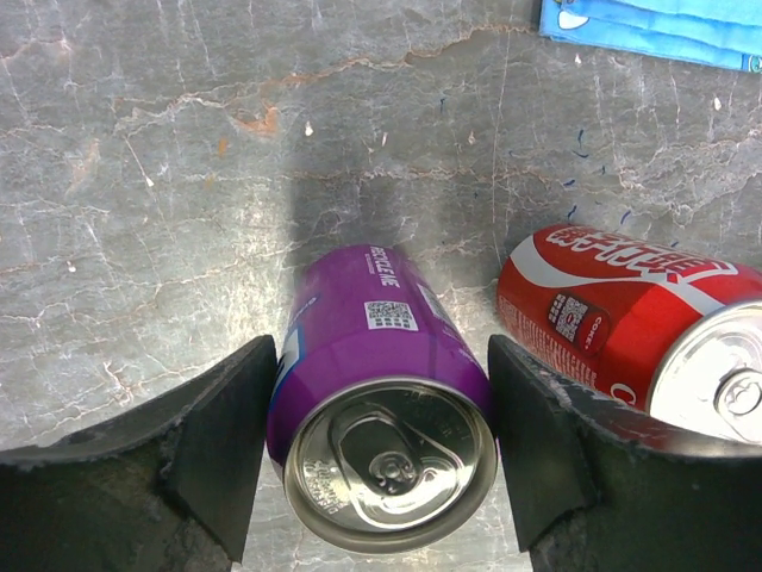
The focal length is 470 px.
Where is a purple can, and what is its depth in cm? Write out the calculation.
Location: (382, 447)
Edge pixels: (270, 409), (489, 388)
Apparent size = sqrt((489 - 270)^2 + (409 - 388)^2) = 220 px
True size ≈ 5.7 cm
Depth = focal length * true size / apparent size = 470 * 5.7 / 220 = 12.2 cm
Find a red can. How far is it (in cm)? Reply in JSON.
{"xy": [655, 324], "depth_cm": 12.2}
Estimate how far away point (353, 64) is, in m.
0.20
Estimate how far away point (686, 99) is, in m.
0.21
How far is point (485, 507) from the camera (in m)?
0.26
